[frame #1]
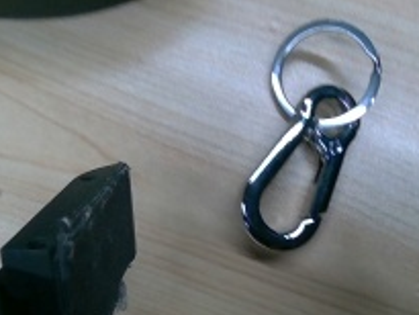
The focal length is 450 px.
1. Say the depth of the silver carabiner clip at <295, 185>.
About 122 mm from the camera.
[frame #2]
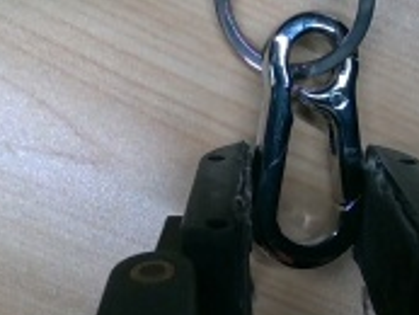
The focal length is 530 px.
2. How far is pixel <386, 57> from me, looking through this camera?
Approximately 102 mm.
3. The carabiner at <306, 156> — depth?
Roughly 92 mm from the viewpoint.
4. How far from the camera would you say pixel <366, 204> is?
86 mm.
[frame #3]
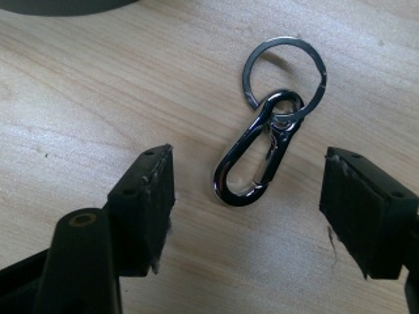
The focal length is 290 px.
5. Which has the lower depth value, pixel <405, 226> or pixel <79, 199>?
Pixel <405, 226>.
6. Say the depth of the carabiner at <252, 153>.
The carabiner at <252, 153> sits about 113 mm away.
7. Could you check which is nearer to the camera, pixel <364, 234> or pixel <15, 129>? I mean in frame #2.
That's pixel <364, 234>.
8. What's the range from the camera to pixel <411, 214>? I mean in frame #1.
I'd say 120 mm.
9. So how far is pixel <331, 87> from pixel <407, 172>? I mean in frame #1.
It's about 33 mm.
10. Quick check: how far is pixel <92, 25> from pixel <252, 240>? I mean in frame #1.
approx 77 mm
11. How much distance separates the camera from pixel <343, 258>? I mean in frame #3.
Pixel <343, 258> sits about 120 mm away.
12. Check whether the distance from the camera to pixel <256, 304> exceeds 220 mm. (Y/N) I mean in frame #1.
N
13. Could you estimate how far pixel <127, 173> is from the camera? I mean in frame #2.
Estimated at 111 mm.
